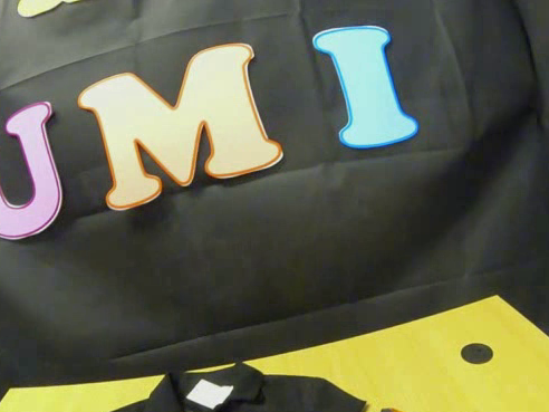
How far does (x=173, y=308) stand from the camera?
725 mm

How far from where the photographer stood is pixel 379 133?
0.716m

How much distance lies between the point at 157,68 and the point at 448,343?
762 mm

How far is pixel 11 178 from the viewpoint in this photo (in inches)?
25.53

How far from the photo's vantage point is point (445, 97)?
712mm

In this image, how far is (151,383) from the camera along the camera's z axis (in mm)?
558

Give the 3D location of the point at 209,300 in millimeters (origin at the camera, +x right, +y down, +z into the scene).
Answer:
(-136, 218, 732)

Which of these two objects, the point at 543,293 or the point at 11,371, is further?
the point at 543,293

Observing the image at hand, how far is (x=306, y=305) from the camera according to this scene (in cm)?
75.9

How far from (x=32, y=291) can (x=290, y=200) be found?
611 mm

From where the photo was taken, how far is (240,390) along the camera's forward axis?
48.2cm

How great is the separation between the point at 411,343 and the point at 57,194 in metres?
0.735

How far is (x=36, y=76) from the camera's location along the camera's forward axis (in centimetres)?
62.6

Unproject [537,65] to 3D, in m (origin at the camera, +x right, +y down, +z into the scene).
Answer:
(0.622, -0.450, 0.680)

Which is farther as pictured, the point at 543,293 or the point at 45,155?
the point at 543,293

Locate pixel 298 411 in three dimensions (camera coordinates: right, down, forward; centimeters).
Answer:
(3.3, 30.3, 41.5)

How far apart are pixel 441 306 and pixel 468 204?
28.7 cm

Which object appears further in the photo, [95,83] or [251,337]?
[251,337]

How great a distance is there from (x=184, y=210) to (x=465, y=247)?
0.634 metres

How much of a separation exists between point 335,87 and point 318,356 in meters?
0.570

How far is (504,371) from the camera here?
0.393 m
